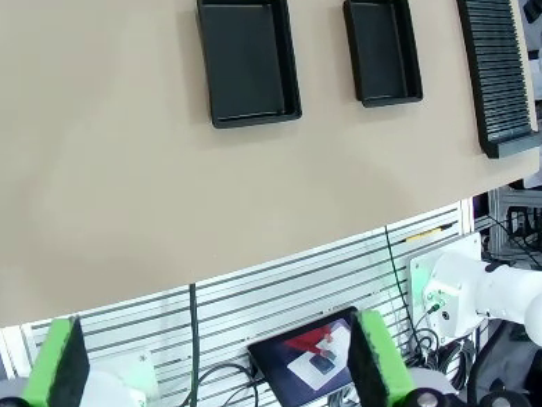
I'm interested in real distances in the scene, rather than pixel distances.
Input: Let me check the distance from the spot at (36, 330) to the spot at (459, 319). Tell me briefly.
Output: Approximately 85.6 centimeters.
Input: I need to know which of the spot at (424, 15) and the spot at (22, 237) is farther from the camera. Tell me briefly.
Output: Probably the spot at (424, 15).
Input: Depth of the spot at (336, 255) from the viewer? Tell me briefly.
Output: Roughly 95.6 centimeters from the viewpoint.
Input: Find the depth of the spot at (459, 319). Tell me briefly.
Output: Roughly 104.4 centimeters.
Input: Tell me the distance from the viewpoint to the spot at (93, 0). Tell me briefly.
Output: Maybe 57.4 centimeters.
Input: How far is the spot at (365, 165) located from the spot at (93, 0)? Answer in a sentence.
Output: That's roughly 48.9 centimeters.
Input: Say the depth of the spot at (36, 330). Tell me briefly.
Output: Estimated at 70.2 centimeters.
